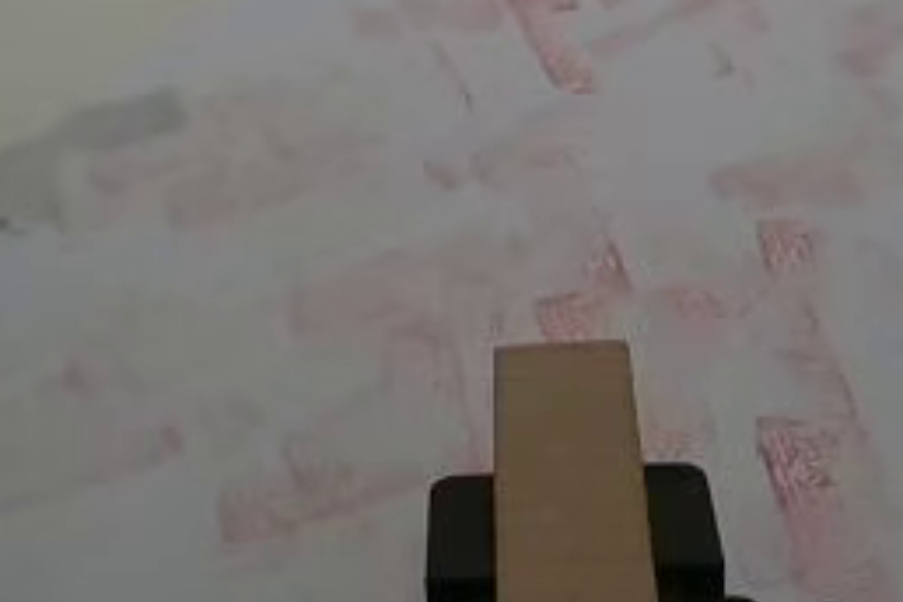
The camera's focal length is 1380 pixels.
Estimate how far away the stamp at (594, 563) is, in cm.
14.6
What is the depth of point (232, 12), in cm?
28.1
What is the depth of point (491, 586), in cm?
15.0
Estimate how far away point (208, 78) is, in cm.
26.5
